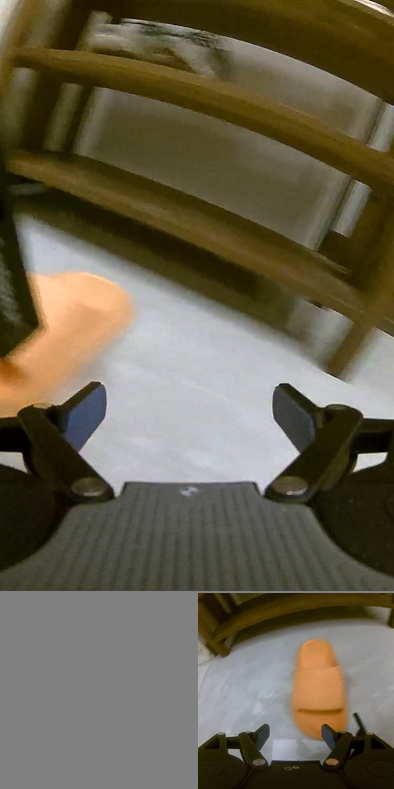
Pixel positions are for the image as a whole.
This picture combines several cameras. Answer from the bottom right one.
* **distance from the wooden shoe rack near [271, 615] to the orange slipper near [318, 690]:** 26.8 cm.
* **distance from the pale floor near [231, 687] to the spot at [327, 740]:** 33.8 cm.
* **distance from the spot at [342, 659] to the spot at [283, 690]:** 16.7 cm.
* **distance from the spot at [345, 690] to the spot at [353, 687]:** 2.0 cm.
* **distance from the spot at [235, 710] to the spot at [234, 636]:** 40.3 cm.
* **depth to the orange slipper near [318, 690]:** 20.1 cm.
